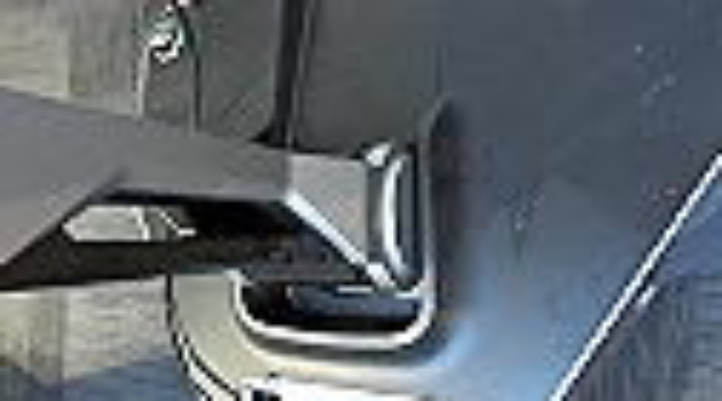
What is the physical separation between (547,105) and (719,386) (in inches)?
17.17

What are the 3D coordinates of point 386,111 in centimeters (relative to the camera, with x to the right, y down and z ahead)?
(2.7, -9.2, 52.8)

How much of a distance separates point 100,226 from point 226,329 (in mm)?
694

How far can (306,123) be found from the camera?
57.6 centimetres

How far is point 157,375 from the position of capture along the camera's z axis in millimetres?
1014

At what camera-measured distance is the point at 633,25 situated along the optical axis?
403 mm

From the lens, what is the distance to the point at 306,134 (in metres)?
0.571

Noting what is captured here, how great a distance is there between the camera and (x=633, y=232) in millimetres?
375

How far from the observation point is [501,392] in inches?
15.69

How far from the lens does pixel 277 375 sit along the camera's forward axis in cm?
50.5

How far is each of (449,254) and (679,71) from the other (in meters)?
0.228

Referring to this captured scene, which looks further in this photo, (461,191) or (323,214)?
(461,191)

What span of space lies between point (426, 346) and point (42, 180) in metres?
0.333

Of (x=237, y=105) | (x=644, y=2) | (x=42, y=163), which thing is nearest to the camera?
(x=42, y=163)

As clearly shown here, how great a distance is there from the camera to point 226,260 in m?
0.281

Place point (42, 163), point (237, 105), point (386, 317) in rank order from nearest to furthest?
1. point (42, 163)
2. point (386, 317)
3. point (237, 105)

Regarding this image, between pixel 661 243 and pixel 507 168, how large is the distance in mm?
132

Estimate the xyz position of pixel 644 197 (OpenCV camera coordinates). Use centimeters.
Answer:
(21.6, -0.2, 37.6)

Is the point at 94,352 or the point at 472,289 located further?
the point at 94,352

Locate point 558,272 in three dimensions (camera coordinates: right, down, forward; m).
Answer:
(0.159, 0.058, 0.395)

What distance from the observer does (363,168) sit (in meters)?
0.374

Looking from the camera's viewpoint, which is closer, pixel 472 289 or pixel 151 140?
pixel 151 140

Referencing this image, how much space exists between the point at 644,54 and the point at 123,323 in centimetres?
106.7
